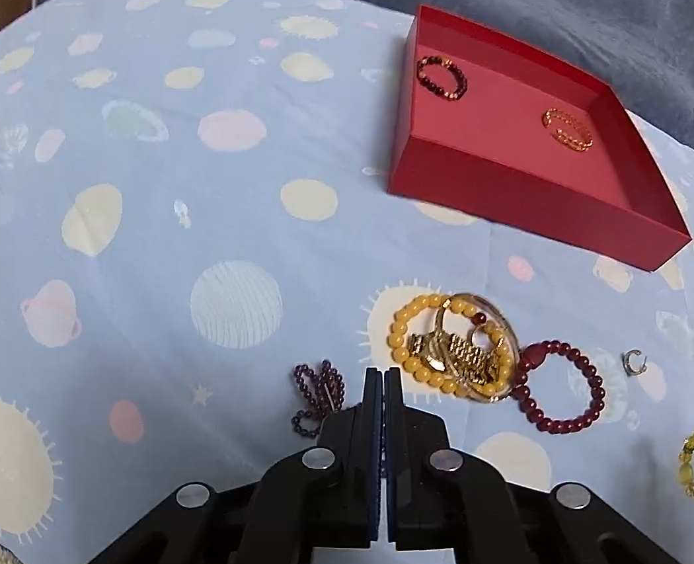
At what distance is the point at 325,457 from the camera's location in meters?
0.078

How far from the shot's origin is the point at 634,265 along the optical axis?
0.266 metres

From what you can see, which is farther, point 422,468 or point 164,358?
point 164,358

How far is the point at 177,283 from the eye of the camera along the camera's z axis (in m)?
0.191

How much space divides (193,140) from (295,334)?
149 millimetres

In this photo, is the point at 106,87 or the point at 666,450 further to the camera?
the point at 106,87

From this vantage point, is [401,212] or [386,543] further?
[401,212]

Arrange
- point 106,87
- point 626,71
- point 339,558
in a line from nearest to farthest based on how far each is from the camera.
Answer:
point 339,558 → point 106,87 → point 626,71

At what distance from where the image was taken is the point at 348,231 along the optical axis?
229 millimetres

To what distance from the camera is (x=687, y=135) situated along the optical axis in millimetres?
783

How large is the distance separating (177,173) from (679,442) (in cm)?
37.5

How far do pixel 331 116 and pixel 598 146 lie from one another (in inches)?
11.30

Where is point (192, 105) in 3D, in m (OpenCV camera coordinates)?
(-0.114, -0.126, 0.261)

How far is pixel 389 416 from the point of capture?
96 mm

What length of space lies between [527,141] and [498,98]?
2.51 inches

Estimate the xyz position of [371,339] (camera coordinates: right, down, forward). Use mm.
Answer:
(12, 28, 197)

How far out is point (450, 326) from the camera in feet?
0.682

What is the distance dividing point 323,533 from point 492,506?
0.104 feet

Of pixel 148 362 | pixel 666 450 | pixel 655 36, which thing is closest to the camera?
pixel 148 362

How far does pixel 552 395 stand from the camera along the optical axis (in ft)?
0.651

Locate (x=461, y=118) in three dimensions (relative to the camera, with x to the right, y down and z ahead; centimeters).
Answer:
(9.5, -13.8, 31.3)

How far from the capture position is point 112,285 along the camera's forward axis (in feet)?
0.598

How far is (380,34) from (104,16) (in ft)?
1.033
